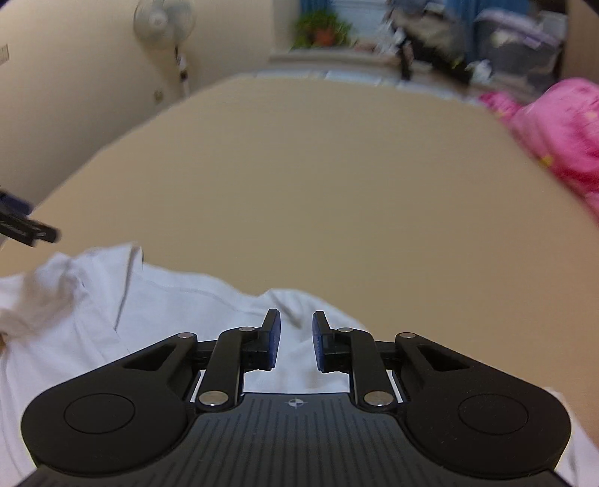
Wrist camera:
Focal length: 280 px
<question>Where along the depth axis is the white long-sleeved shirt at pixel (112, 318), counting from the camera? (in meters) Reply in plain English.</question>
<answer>The estimated depth of the white long-sleeved shirt at pixel (112, 318) from the camera is 0.249m.</answer>
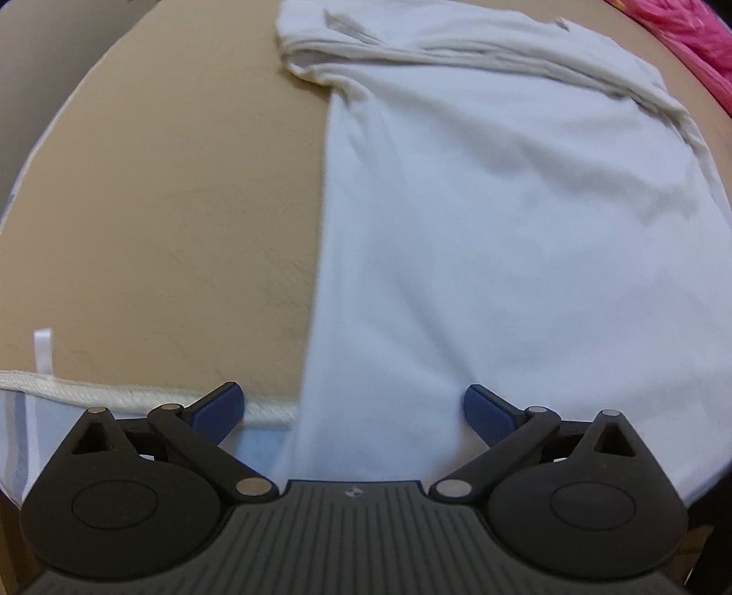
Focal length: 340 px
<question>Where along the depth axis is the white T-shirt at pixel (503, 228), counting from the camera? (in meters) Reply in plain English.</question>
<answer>The estimated depth of the white T-shirt at pixel (503, 228) from the camera is 0.208m.</answer>
